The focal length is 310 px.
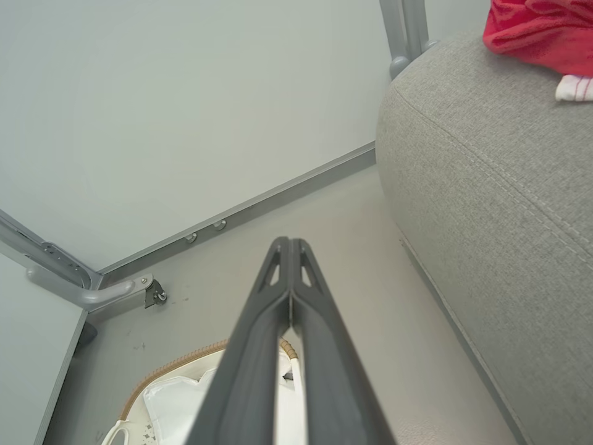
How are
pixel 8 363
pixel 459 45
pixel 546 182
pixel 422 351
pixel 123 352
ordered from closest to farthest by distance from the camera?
pixel 546 182 → pixel 459 45 → pixel 422 351 → pixel 8 363 → pixel 123 352

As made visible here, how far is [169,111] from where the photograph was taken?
0.60 meters

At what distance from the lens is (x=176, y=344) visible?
0.66 meters

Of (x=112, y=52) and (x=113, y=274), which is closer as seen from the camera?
(x=112, y=52)

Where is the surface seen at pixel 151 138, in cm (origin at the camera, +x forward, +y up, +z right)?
(62.9, 18.0, -31.0)

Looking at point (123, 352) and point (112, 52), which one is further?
point (123, 352)

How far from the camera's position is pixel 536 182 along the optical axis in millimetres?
203

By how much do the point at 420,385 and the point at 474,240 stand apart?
0.29m

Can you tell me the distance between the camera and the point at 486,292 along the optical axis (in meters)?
0.24

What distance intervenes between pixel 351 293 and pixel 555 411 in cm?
38.0

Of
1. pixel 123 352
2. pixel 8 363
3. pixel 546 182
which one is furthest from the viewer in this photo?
pixel 123 352

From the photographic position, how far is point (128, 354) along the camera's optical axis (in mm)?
702

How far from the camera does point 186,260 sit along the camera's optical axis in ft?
2.77

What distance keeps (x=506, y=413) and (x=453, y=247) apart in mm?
273

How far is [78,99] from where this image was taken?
549mm

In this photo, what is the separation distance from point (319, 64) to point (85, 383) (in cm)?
90.4

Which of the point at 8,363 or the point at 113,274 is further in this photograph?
the point at 113,274

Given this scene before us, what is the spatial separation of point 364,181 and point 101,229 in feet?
2.26

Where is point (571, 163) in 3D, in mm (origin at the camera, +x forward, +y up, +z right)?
(191, 37, 171)

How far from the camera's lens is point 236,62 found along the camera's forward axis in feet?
1.85

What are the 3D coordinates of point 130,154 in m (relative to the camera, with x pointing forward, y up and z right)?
(0.642, 0.151, -0.365)

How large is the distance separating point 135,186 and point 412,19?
0.69 meters

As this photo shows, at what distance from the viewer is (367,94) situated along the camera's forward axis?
25.58 inches
